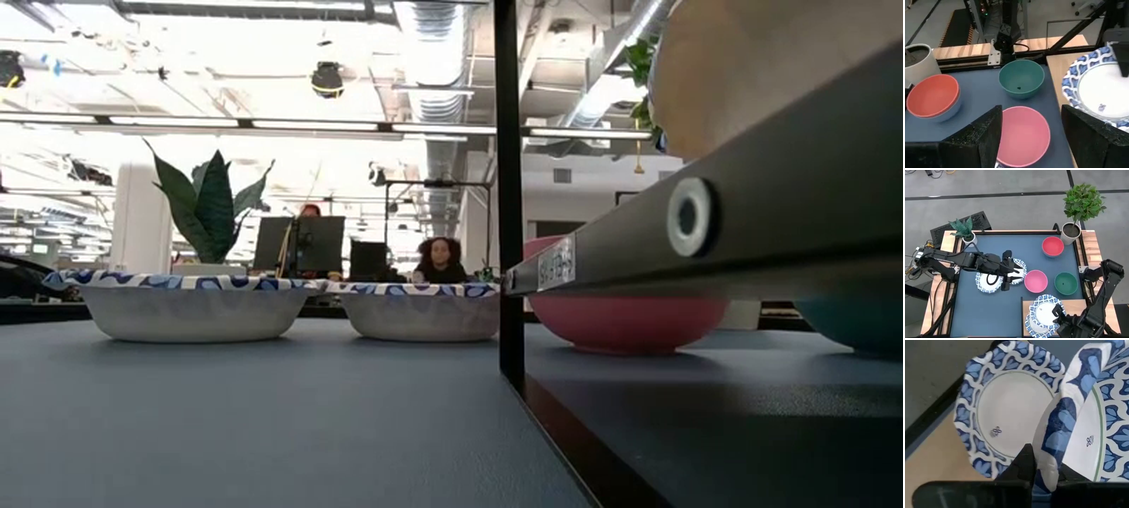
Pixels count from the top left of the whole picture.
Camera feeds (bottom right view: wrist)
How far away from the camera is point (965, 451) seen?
0.653ft

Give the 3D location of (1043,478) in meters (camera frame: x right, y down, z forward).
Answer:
(0.012, 0.024, 0.065)

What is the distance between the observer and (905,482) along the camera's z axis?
0.563ft

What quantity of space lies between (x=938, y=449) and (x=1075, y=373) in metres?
0.18

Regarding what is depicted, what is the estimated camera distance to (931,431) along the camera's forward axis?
193 millimetres

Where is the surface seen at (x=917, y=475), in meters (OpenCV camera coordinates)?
(-0.117, 0.061, 0.176)

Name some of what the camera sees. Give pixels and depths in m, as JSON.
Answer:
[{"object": "blue-rimmed bowl", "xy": [1092, 424], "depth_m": 0.169}]

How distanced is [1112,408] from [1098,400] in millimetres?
18

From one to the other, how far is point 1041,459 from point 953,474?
16.2cm

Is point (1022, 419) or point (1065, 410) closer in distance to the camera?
point (1065, 410)

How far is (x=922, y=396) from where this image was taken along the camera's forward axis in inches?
35.89

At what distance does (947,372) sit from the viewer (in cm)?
97.9

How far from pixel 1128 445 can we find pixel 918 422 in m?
0.28

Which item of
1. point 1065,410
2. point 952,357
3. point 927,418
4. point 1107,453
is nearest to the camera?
point 1065,410

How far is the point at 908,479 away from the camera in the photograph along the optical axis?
0.17 meters

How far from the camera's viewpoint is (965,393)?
0.18 metres

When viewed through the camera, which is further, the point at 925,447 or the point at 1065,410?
the point at 925,447

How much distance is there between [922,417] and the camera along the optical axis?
8.61 inches
